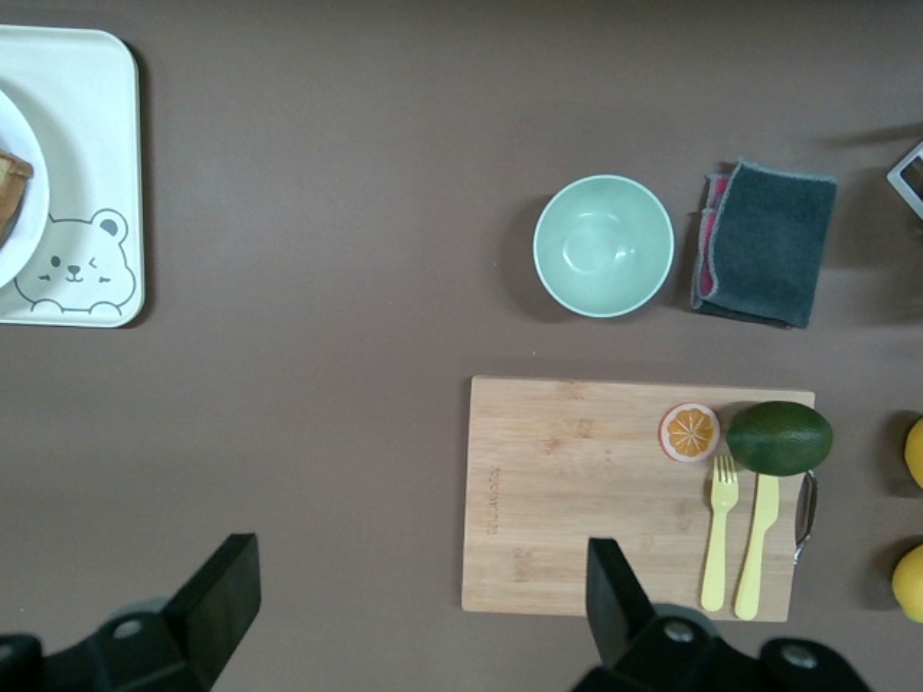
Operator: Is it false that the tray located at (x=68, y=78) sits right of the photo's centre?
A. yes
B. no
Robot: A
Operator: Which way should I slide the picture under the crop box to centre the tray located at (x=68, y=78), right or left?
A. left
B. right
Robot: B
